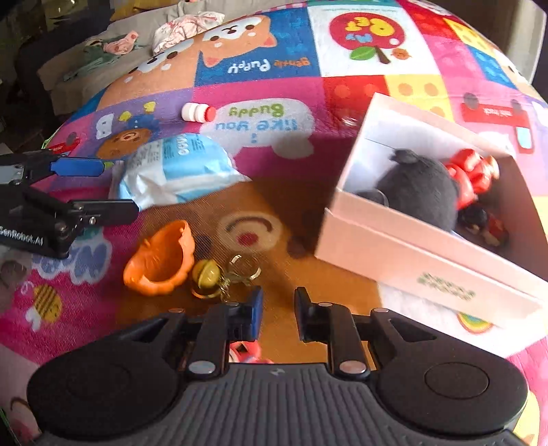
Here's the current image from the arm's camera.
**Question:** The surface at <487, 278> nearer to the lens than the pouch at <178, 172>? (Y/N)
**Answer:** Y.

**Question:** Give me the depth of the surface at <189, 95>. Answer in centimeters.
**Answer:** 33.0 cm.

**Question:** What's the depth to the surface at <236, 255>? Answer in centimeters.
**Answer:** 19.2 cm.

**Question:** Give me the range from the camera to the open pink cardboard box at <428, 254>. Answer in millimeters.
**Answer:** 139 mm.

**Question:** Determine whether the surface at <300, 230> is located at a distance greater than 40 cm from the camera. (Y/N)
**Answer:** N.

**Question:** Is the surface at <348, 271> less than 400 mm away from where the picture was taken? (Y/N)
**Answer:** Y.

